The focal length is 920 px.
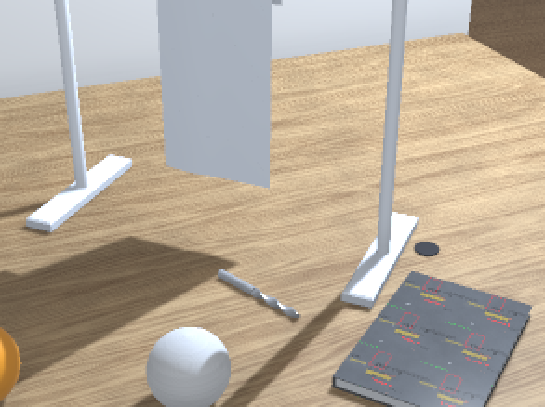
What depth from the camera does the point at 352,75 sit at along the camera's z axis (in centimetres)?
133.5

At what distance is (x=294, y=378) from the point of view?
753 mm

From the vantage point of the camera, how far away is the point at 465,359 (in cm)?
75.4

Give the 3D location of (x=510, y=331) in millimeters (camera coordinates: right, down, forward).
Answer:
(207, 112, 786)

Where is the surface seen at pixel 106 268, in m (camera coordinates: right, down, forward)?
(-0.159, 0.063, 0.895)

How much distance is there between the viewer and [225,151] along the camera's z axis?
897 mm

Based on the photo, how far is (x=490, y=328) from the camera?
2.595 feet

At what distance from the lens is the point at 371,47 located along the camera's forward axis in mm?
1438

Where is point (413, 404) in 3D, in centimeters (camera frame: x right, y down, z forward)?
(11.0, 15.6, 70.8)

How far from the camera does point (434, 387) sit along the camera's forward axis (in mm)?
725

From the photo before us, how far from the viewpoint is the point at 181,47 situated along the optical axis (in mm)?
864

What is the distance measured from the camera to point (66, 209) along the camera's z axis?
0.970m
